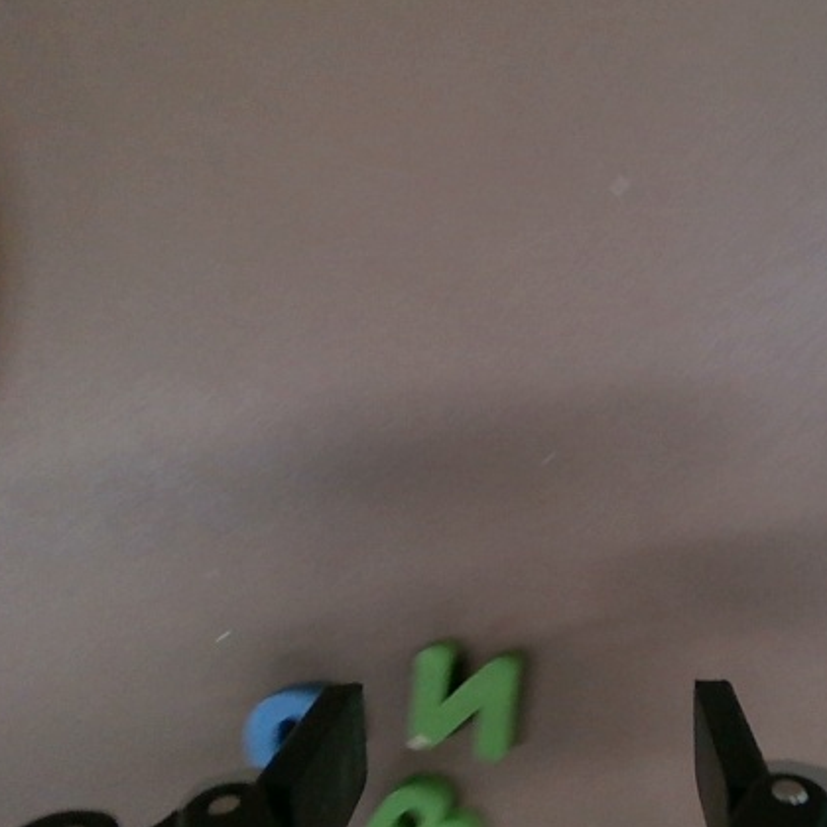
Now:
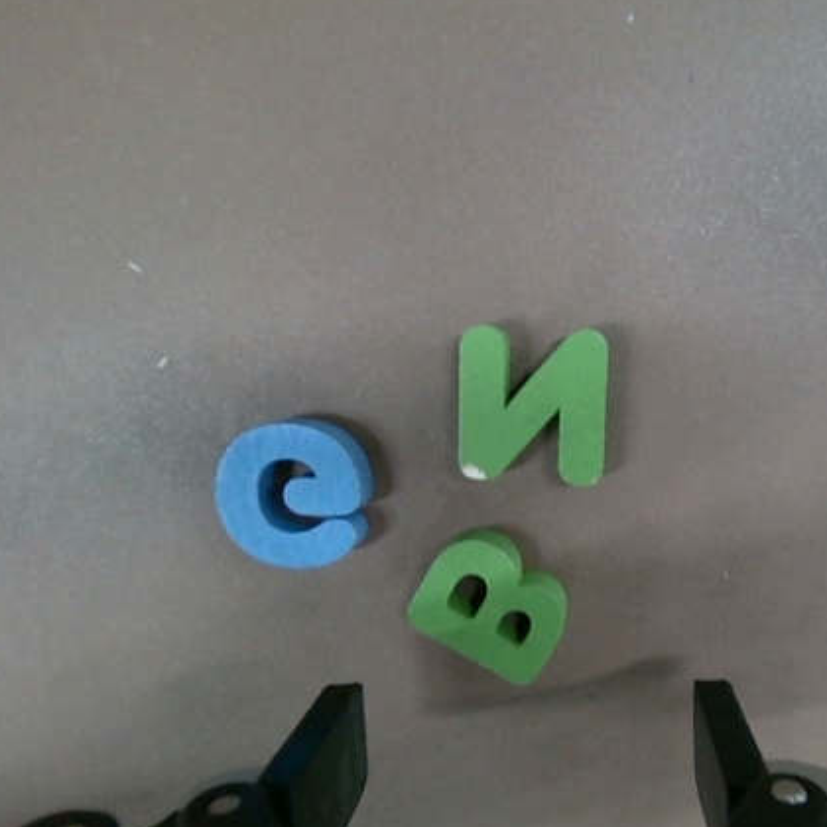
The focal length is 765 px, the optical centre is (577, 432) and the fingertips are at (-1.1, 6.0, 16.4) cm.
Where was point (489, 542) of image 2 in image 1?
[427, 787]
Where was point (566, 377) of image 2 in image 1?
[486, 689]
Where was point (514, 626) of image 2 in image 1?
out of view
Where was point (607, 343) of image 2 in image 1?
[521, 664]
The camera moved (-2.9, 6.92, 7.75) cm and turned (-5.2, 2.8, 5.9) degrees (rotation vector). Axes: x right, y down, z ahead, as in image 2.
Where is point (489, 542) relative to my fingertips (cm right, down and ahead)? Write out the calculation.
Same point in image 1: (427, 787)
Lens distortion: small
Without the rotation = (427, 787) rotated by (5.2, -2.8, -5.9) degrees = (427, 724)
Shift in y = 724 - 542 = 182 px
Pixels from centre = 724 - 432 = 292 px
Depth = (focal length * move down - pixels from centre * move ahead) / shift = (765 * 6.92 - 292 * 7.75) / 182 = (5293.8 - 2263) / 182 = 3030.8 / 182 = 16.7 cm
Right of the camera = (x - centre x) * depth / focal length = (489 - 577) * 16.7 / 765 = -1.9 cm
Down from the camera = (y - centre y) * depth / focal length = (542 - 432) * 16.7 / 765 = 2.4 cm
From the fingertips = (right, down, depth) - fingertips = (-1.9, 2.4, 16.7) - (-1.1, 6.0, 16.4) = (-0.8, -3.6, 0.3) cm
Between the fingers? no
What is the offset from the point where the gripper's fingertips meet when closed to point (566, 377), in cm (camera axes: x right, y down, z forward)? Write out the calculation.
Same point in image 1: (486, 689)
Lens distortion: small
Without the rotation = (486, 689) rotated by (5.2, -2.8, -5.9) degrees = (474, 625)
Shift in y = 625 - 377 = 248 px
Pixels from centre = 625 - 432 = 193 px
Depth = (focal length * move down - pixels from centre * move ahead) / shift = (765 * 6.92 - 193 * 7.75) / 248 = (5293.8 - 1495.75) / 248 = 3798.05 / 248 = 15.3 cm
Right of the camera = (x - centre x) * depth / focal length = (566 - 577) * 15.3 / 765 = -0.2 cm
Down from the camera = (y - centre y) * depth / focal length = (377 - 432) * 15.3 / 765 = -1.1 cm
From the fingertips = (right, down, depth) - fingertips = (-0.2, -1.1, 15.3) - (-1.1, 6.0, 16.4) = (0.9, -7.1, -1.1) cm
Between the fingers? no
